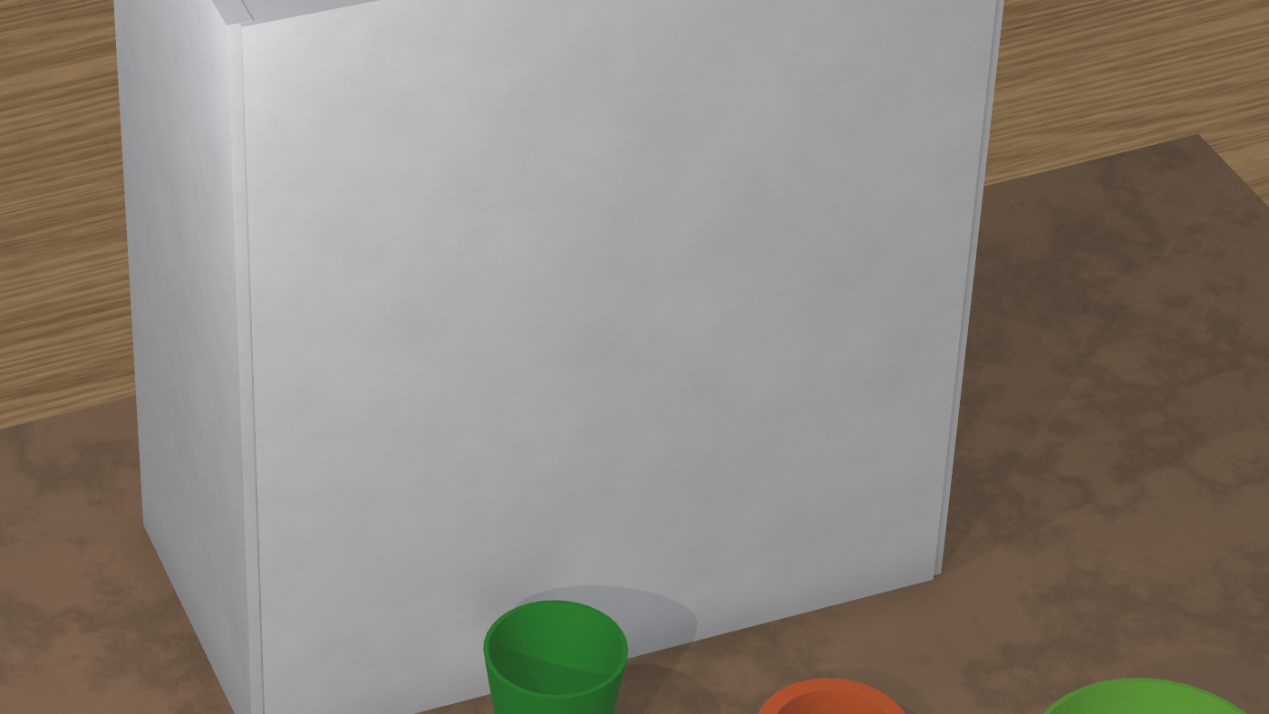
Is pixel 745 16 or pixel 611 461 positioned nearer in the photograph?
pixel 745 16

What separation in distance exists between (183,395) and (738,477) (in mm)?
352

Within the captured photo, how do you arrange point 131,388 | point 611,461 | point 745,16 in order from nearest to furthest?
1. point 745,16
2. point 611,461
3. point 131,388

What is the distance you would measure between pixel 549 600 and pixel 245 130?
0.417 m

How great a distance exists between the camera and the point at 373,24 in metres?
2.153

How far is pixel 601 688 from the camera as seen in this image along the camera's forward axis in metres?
2.370

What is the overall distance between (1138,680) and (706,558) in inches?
11.18

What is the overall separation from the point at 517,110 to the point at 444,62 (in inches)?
2.42

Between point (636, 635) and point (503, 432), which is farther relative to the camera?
point (636, 635)

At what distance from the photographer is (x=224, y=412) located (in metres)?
2.326

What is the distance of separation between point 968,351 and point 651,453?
1.434 ft

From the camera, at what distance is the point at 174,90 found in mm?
2266

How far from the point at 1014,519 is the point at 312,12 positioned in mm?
741

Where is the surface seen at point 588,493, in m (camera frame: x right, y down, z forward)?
(-0.028, 0.085, 2.432)

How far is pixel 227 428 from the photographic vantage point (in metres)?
2.326

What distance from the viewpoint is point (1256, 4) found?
15.241ft

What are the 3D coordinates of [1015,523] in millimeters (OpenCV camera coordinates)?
(258, 112, 2654)

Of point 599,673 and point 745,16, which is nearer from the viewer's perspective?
point 745,16

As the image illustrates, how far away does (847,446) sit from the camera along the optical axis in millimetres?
2498

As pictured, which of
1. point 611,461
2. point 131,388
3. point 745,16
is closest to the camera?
point 745,16

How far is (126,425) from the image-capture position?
2703 mm

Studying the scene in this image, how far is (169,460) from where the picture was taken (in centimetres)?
249.9

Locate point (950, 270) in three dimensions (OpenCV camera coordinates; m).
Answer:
(0.197, -0.054, 2.441)
